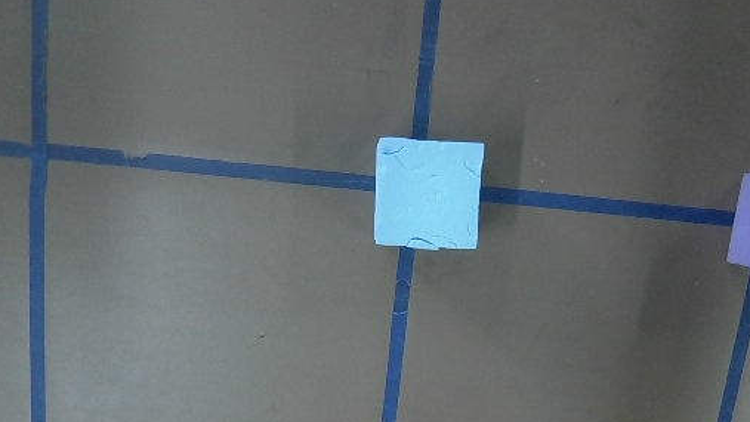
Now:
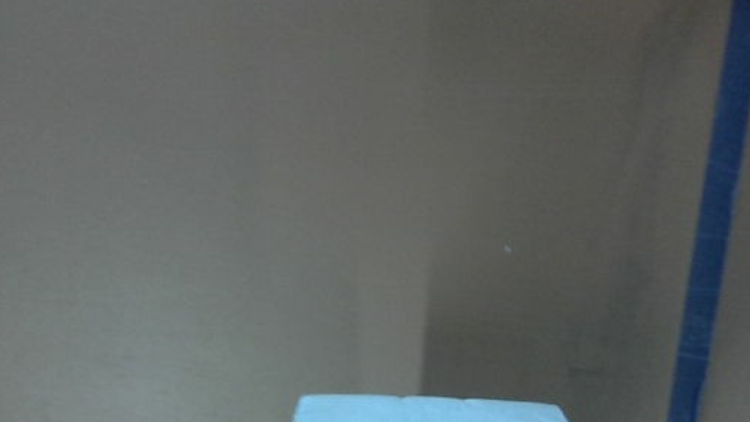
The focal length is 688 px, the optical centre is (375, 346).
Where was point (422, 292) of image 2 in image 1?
[291, 28]
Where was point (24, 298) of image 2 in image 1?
[83, 29]
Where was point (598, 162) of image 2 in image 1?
out of view
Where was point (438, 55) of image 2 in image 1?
out of view
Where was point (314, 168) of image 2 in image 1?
out of view
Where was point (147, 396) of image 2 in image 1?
[148, 84]
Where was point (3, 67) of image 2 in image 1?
out of view
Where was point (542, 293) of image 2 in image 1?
[351, 30]
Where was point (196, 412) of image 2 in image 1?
[174, 94]
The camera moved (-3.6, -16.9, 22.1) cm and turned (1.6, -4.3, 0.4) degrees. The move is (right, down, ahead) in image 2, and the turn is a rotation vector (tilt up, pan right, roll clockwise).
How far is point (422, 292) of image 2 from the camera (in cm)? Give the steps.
Match in image 1: (291, 28)
Lens distortion: small
Without the rotation = (291, 28) rotated by (-1.6, 4.3, -0.4) degrees = (342, 53)
Disparity in y = 53 - 292 = -239 px
Pixels from centre = 53 - 346 = -293 px
Depth = (focal length · move down - pixels from centre · move ahead) / disparity = (688 · (-16.9) - (-293) · 22.1) / (-239) = (-11627.2 - (-6475.3)) / (-239) = -5151.9 / (-239) = 21.6 cm
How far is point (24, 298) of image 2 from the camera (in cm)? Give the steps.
Match in image 1: (83, 29)
Lens distortion: small
Without the rotation = (83, 29) rotated by (-1.6, 4.3, -0.4) degrees = (143, 62)
Disparity in y = 62 - 298 = -236 px
Pixels from centre = 62 - 346 = -284 px
Depth = (focal length · move down - pixels from centre · move ahead) / disparity = (688 · (-16.9) - (-284) · 22.1) / (-236) = (-11627.2 - (-6276.4)) / (-236) = -5350.8 / (-236) = 22.7 cm
